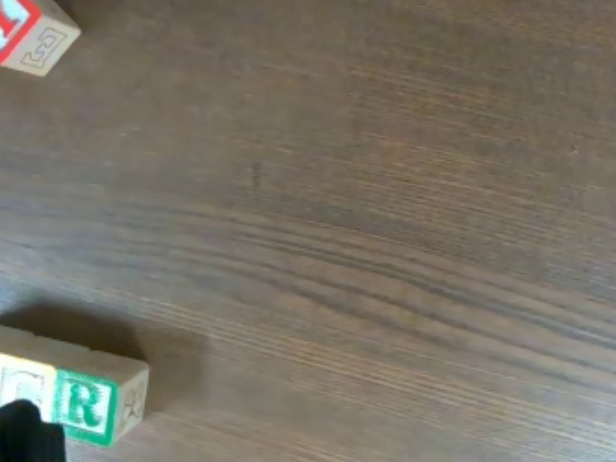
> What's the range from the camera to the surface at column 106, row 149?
I'd say 28.6 cm.
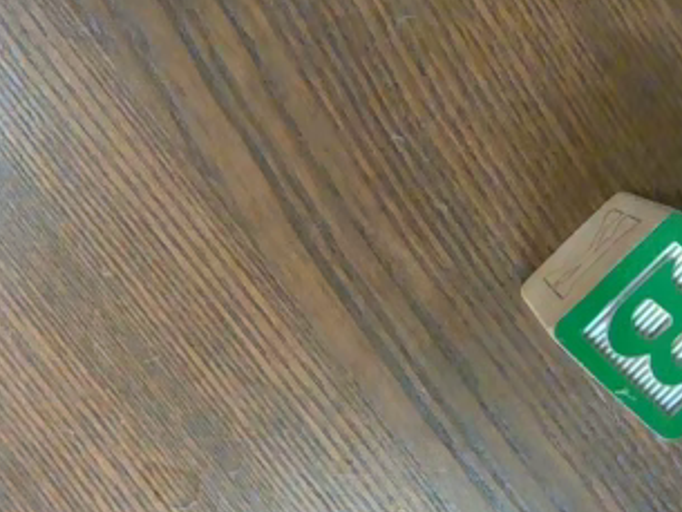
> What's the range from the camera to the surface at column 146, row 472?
I'd say 20.5 cm.
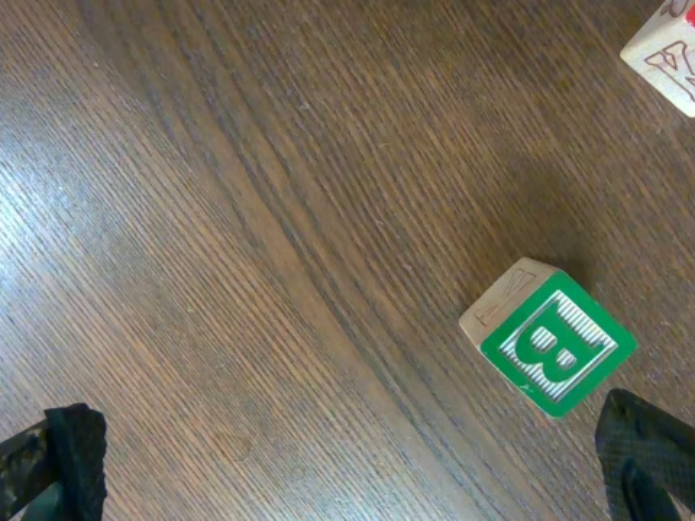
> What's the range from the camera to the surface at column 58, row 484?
I'd say 7.7 cm.
